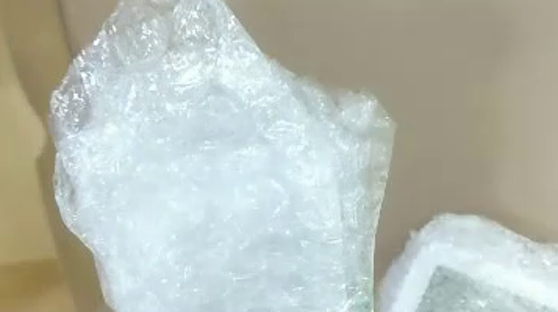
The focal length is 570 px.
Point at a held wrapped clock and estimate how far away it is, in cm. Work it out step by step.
Position in the image: (219, 255)
Opposite edges: (79, 237), (372, 273)
Size in the image = sqrt((372 - 79)^2 + (273 - 237)^2) = 295 px
Actual size ≈ 5.9 cm
Distance = focal length * actual size / size in the image = 570 * 5.9 / 295 = 11.4 cm
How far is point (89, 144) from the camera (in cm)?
10.3
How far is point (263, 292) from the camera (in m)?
0.11
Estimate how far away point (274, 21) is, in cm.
33.7
